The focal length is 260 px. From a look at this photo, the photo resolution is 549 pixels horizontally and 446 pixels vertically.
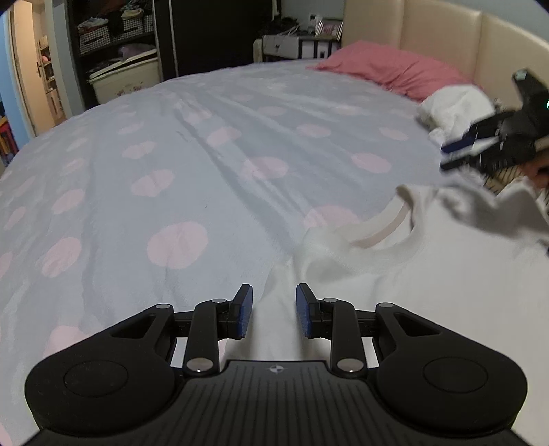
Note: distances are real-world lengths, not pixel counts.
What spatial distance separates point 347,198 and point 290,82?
0.663 metres

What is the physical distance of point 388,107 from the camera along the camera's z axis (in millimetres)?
632

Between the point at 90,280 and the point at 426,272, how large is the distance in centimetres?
36.8

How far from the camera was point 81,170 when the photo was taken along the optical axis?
404 mm

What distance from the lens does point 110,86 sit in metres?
1.456

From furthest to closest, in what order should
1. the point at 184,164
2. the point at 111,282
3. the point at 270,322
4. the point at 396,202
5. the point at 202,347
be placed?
the point at 184,164 → the point at 396,202 → the point at 111,282 → the point at 270,322 → the point at 202,347

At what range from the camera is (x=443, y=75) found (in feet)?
2.269

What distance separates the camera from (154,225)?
0.944 feet

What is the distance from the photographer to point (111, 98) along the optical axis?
1.522 m

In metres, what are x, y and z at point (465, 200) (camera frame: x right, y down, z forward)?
(0.310, -0.049, 0.333)

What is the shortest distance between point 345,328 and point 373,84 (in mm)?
1064

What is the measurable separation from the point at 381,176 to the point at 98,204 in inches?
17.18

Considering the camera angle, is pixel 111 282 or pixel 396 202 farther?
pixel 396 202

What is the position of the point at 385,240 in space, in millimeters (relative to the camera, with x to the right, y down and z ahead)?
(124, 12, 270)

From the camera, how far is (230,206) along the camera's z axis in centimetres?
31.1

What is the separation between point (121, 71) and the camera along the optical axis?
1.425 metres

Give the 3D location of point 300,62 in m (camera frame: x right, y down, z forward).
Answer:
(0.131, -0.877, 1.135)

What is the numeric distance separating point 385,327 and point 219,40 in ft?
7.195

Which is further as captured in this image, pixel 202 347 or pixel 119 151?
pixel 119 151

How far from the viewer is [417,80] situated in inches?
28.89

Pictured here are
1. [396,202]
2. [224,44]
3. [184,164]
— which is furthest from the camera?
[224,44]

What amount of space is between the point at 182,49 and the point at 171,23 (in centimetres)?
24.7

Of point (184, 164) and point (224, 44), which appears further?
point (224, 44)
